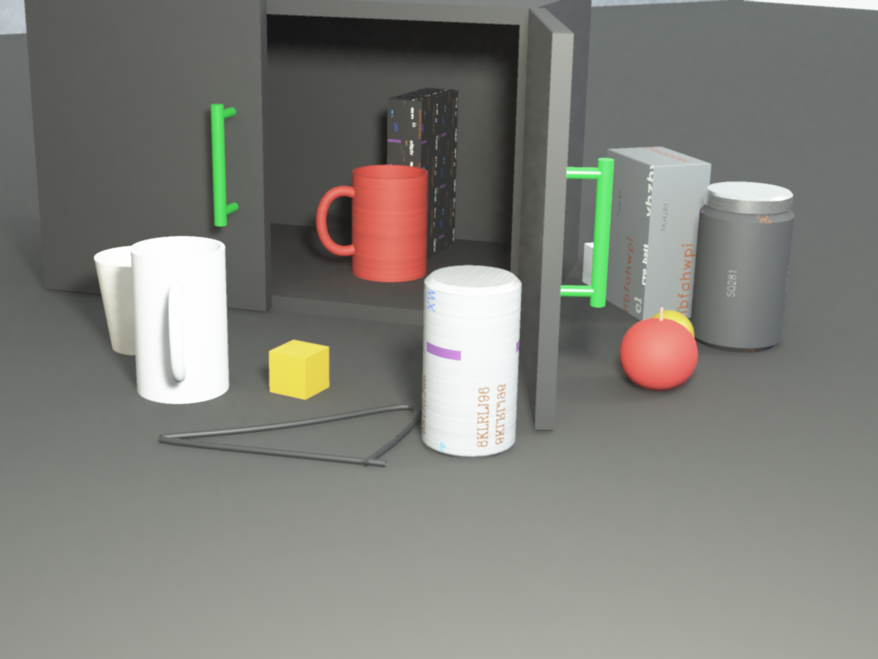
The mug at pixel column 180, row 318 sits 94.3 cm from the camera.
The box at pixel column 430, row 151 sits 134.0 cm from the camera.
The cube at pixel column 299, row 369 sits 100.5 cm from the camera.
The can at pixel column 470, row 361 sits 88.1 cm from the camera.
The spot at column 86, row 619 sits 69.3 cm from the camera.
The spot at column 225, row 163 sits 118.7 cm from the camera.
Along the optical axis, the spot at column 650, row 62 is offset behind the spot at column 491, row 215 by 195.8 cm.
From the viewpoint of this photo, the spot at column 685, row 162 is 119.4 cm away.
